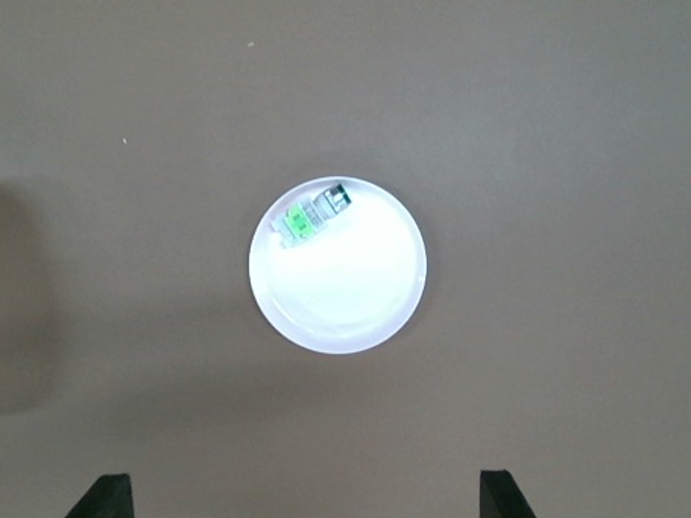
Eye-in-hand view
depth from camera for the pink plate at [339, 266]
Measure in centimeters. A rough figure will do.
Around 62 cm.
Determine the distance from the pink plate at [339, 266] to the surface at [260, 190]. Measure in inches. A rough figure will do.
About 5 in apart.
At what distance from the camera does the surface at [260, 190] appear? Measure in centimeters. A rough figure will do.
Close to 62 cm.
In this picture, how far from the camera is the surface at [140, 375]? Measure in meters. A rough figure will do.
Approximately 0.64 m.
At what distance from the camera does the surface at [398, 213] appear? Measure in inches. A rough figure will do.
Estimated at 24 in.
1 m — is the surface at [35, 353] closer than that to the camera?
yes
